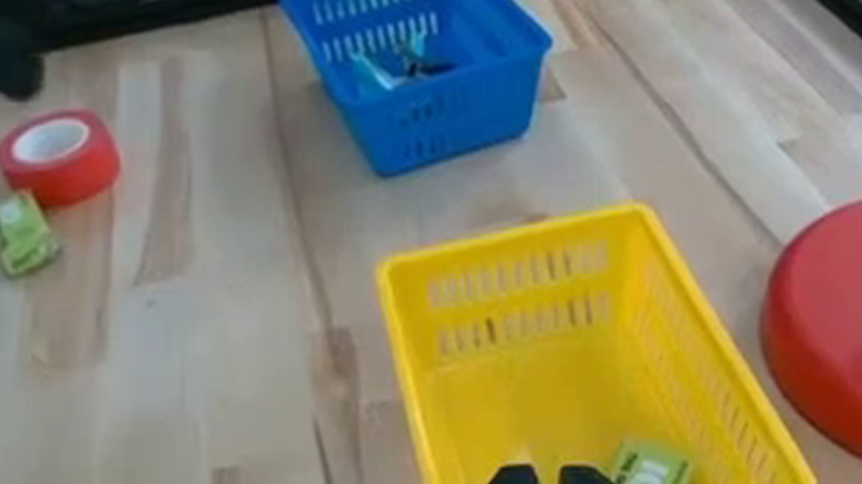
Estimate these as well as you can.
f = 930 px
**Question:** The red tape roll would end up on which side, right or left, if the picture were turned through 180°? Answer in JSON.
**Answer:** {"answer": "right"}

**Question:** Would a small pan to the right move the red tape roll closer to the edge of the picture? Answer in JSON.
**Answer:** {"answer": "yes"}

